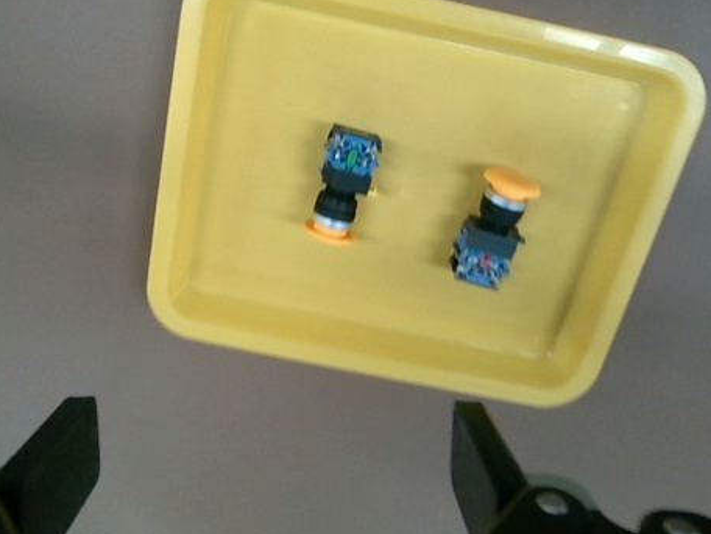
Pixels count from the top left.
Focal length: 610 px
- in my own camera frame should I move up or down so I'm pointing straight at the yellow tray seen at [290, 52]
Use a full sentence.
- For the fingers to point right at the yellow tray, the wrist-cam view says move up.
- relative position of the yellow-capped button seen at [509, 183] wrt fingertips in gripper coords
Use a full sentence.
- Reaching the yellow-capped button seen at [509, 183] means the fingers travel 13.8 centimeters right, 3.9 centimeters up and 24.1 centimeters forward.
- Along the gripper's forward direction, how far do the fingertips have left to the yellow tray? Use a full sentence.
- The remaining forward travel before the fingers are even with the yellow tray is 25.4 centimeters.
